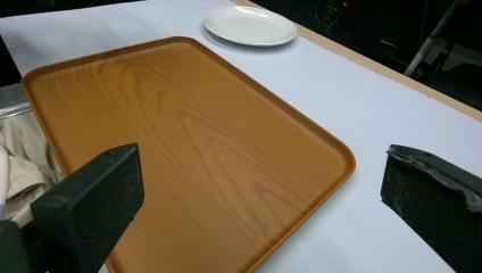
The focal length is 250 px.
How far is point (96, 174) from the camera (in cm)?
6.6
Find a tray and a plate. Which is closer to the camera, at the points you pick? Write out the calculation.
Tray: at (188, 131), depth ~ 30.0 cm
Plate: at (250, 26), depth ~ 54.3 cm
Depths: 30.0 < 54.3
Closer to the camera: tray
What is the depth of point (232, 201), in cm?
24.1
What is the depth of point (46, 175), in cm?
27.4
